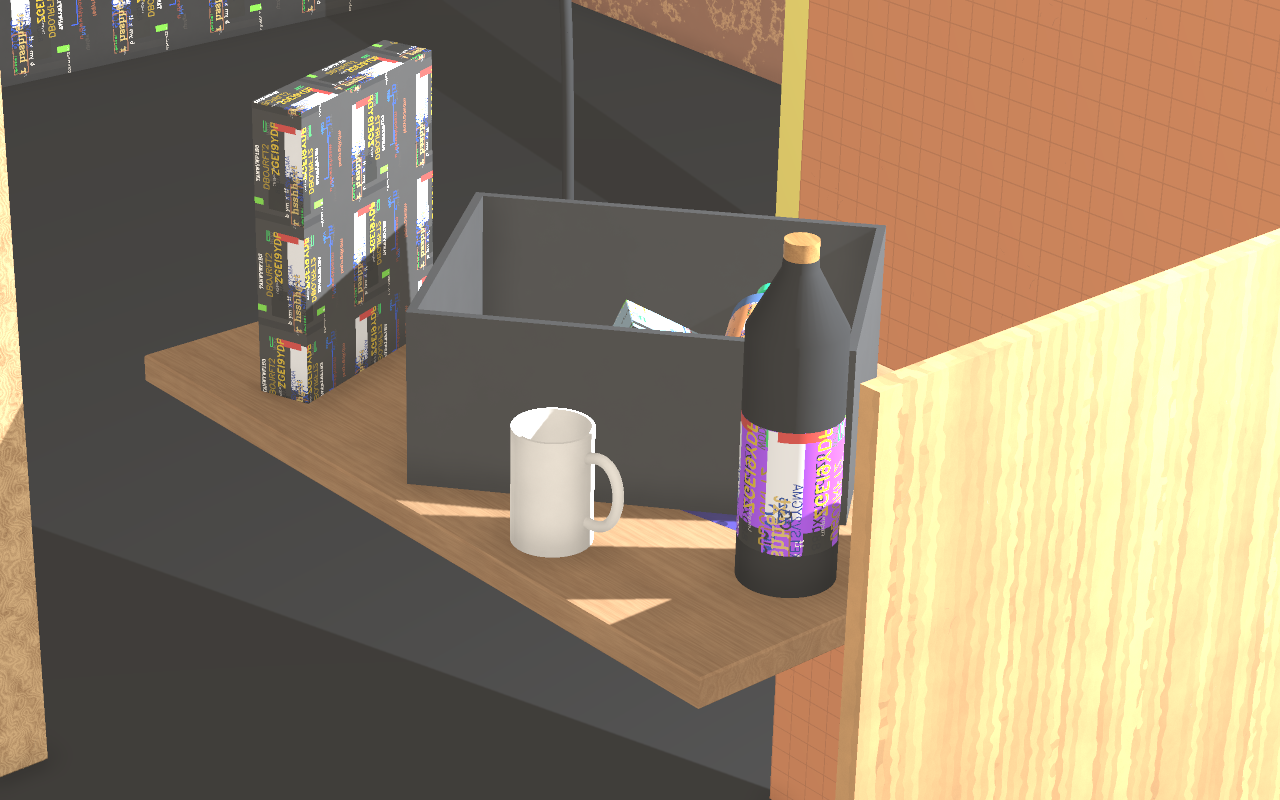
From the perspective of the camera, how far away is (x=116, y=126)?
6.155 meters

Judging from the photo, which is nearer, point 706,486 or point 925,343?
point 706,486

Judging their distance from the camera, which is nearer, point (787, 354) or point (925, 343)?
point (787, 354)

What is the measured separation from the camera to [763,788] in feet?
12.977

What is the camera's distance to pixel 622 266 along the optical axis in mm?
2946

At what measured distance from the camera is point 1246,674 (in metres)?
2.650

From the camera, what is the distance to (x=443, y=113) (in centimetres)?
627.2

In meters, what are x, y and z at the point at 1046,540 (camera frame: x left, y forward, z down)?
(-0.319, 2.378, 0.110)

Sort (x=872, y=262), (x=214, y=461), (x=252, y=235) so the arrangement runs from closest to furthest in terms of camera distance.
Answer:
(x=872, y=262) < (x=214, y=461) < (x=252, y=235)

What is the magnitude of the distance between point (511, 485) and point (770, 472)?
0.797 feet

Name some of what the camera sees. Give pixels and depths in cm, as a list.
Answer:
- bottle (792,430): 250.7 cm
- mug (557,483): 259.9 cm

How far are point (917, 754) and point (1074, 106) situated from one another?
3.493ft

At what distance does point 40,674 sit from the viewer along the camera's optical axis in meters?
3.918

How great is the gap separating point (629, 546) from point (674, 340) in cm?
18.5

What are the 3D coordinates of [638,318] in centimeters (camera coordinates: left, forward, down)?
(0.1, 275.2, -7.4)

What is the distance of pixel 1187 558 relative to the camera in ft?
8.278

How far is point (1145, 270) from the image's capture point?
3.198m

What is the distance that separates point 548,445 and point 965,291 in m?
0.953
